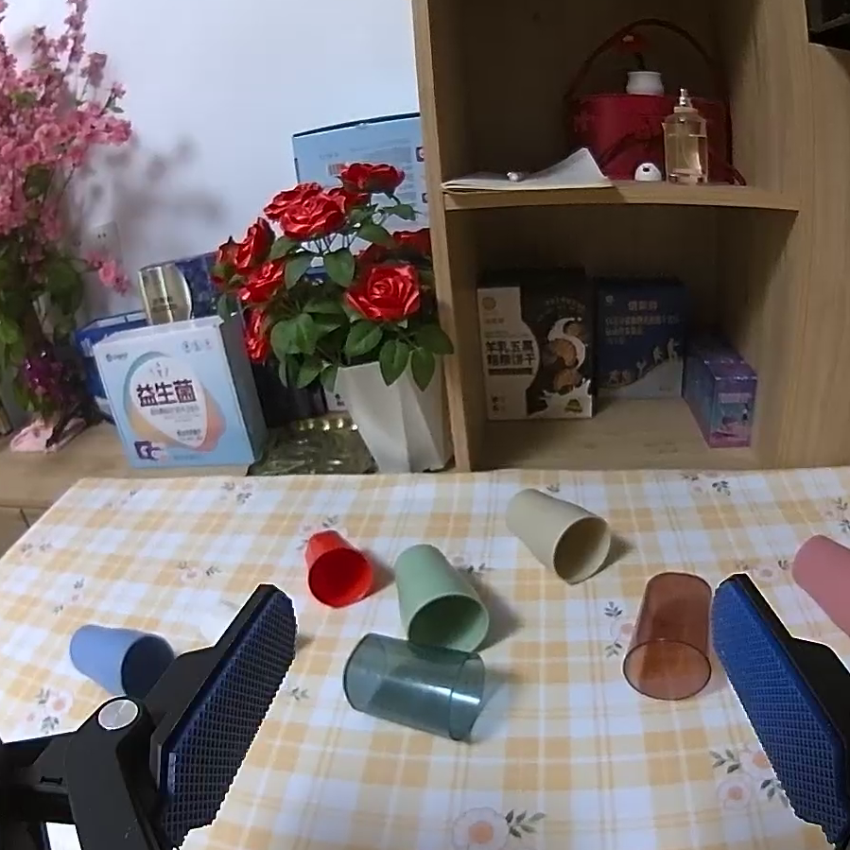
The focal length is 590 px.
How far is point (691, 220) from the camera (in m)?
0.910
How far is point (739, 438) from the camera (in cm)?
81.9
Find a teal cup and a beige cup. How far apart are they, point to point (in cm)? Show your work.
Teal cup: pixel (394, 680), depth ≈ 39.5 cm
Beige cup: pixel (563, 535), depth ≈ 53.6 cm
Difference in the image plane ≈ 16.0 cm
Depth difference = 53.6 − 39.5 = 14.1 cm
Straight-line distance = √(difference in the image plane² + depth difference²) = √(16.0² + 14.1²) = 21.3 cm
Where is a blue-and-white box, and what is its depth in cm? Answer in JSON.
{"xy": [179, 386], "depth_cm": 83.0}
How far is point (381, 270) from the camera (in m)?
0.615
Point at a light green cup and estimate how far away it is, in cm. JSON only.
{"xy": [447, 620], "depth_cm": 51.4}
